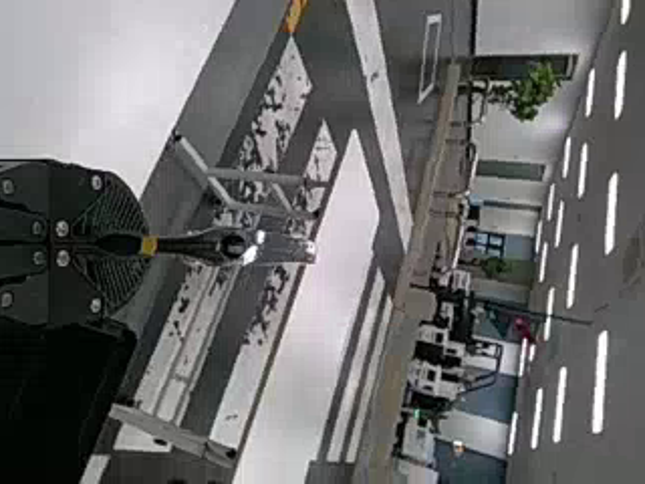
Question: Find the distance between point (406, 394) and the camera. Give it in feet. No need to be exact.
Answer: 29 feet.

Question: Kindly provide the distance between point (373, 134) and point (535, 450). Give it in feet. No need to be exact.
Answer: 24 feet.

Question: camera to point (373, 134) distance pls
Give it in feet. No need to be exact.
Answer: 14 feet.

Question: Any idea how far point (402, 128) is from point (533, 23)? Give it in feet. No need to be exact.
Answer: 18 feet.

